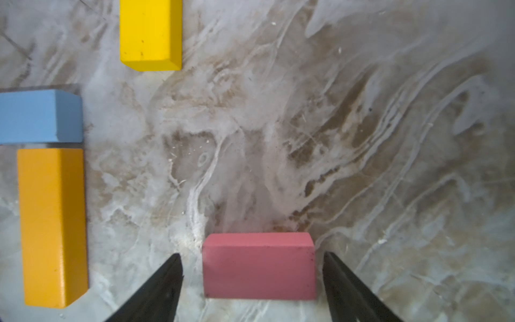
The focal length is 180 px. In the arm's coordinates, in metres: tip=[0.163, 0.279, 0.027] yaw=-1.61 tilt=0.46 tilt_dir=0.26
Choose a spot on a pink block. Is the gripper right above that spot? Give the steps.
Pink block: at (258, 267)
Spot straight below the gripper: (254, 263)
Offset right in the picture ≈ 0.002 m
Offset up in the picture ≈ -0.001 m
Picture right, in the arm's axes = (cos(yaw), sin(yaw)) = (cos(-1.61), sin(-1.61)) = (-0.039, -0.999)
Picture up, in the arm's axes = (-sin(yaw), cos(yaw)) = (0.999, -0.039)
Move = offset right × picture right + offset up × picture up = 0.002 × (-0.039, -0.999) + (-0.001) × (0.999, -0.039) = (-0.001, -0.002) m
Target = tip + move = (0.163, 0.279) + (-0.001, -0.002) = (0.162, 0.277) m
Distance to move = √((-0.001)² + (-0.002)²) = 0.002 m
Lined up (within 0.02 m)? 0.002 < 0.02, so yes
